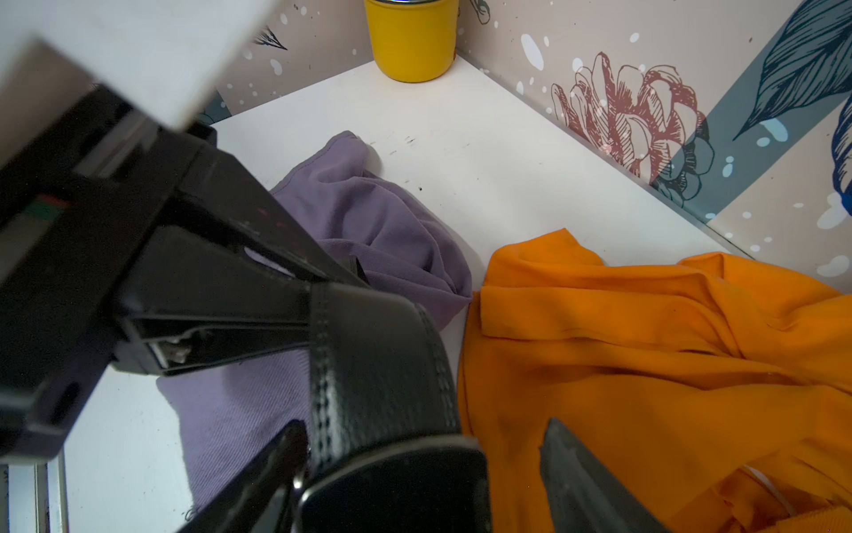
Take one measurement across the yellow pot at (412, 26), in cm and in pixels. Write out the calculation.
Physical size: about 14.8 cm
Opposite edges: (371, 41), (455, 41)
Apparent size = 455 - 371 = 84 px
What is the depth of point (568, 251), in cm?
36.5
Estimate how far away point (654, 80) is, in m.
0.40
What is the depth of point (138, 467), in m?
0.27
